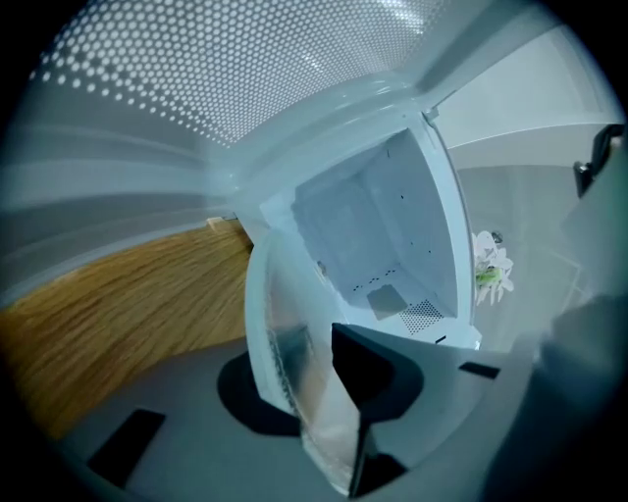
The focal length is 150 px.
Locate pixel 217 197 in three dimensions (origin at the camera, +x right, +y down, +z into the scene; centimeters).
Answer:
(-6.3, -3.6, 8.4)

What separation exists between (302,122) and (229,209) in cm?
9.2

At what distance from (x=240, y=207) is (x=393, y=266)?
0.395 m

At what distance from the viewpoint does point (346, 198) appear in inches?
13.89

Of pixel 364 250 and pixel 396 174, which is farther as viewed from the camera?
pixel 364 250

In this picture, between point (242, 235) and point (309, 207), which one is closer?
point (242, 235)

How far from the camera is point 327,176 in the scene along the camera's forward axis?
29.3 centimetres

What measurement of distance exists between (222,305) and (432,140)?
248mm

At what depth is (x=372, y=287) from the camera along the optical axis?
1.187ft

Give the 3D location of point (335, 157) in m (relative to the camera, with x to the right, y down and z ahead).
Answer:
(0.020, -0.090, 0.126)

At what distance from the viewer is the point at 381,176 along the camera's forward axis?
0.243 metres

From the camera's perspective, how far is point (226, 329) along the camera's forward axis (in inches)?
3.75

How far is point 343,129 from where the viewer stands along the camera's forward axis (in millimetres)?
88

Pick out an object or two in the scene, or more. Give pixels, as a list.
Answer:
- turntable plate (289, 344)

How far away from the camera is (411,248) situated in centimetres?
29.1

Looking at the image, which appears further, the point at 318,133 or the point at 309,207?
the point at 309,207

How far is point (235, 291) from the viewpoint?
0.402 ft

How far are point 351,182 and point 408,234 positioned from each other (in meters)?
0.180
